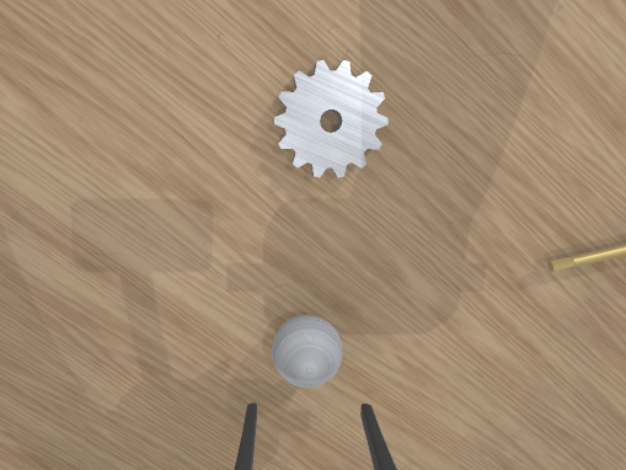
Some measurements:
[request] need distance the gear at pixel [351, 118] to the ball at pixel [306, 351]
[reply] My estimate is 0.107m.
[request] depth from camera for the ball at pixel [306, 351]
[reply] About 0.190m.
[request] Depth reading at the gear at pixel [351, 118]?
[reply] That's 0.186m.
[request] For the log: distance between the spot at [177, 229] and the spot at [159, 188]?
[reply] About 0.022m apart.
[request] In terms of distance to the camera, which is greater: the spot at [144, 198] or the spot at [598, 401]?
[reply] The spot at [598, 401] is further away.
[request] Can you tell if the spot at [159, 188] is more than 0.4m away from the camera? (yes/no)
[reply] no
